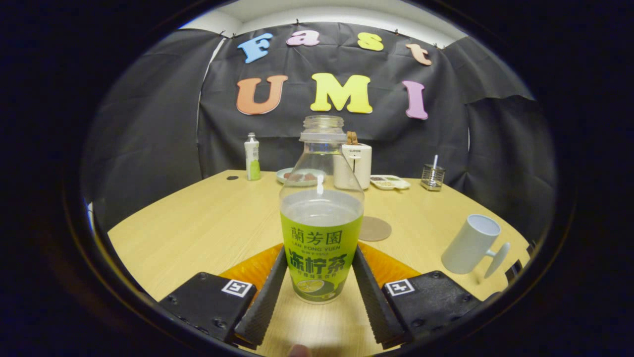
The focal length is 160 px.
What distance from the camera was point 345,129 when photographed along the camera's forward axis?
796mm

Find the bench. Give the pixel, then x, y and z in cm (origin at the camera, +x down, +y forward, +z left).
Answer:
[198,223], at (10.3, 25.6, 26.5)

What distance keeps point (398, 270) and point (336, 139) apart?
11.1 cm

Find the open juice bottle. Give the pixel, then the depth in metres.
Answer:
(321, 233), 0.090 metres

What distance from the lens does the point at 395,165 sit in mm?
837

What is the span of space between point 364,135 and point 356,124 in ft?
0.26

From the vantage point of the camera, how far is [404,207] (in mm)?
391

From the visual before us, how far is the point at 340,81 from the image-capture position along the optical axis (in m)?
0.73

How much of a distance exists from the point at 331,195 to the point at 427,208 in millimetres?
420

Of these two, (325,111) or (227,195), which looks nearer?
(227,195)

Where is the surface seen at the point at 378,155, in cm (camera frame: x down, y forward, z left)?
(-16.3, 82.7, -31.3)

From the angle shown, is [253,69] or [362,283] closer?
[362,283]

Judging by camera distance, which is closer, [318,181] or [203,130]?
[318,181]

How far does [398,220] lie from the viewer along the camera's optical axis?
12.72 inches

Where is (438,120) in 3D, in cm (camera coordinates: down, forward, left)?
(-45.2, 73.6, -74.5)

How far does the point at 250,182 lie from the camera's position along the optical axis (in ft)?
1.92

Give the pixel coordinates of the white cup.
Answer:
[470,244]

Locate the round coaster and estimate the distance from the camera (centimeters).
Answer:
[375,228], 29.1 centimeters

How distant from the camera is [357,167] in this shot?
0.51m

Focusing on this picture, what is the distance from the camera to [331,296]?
0.11 m

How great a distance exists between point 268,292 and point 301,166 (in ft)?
0.32
